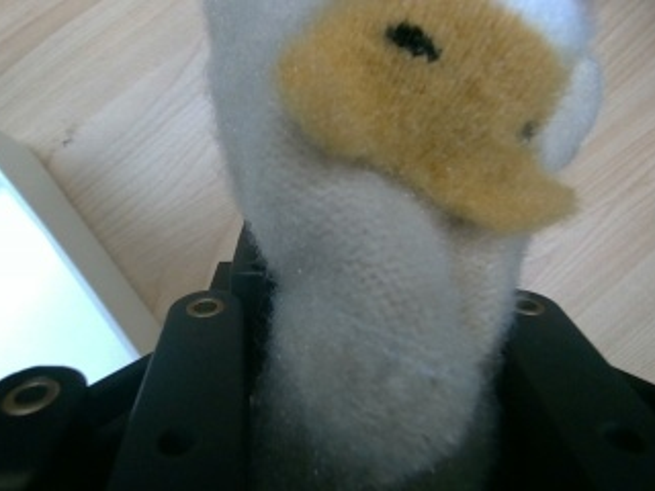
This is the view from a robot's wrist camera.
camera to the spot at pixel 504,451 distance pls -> 6.8 cm
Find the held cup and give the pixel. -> Held cup not visible
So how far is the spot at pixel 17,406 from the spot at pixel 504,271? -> 7.2 cm
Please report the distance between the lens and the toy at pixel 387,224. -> 6.2 cm
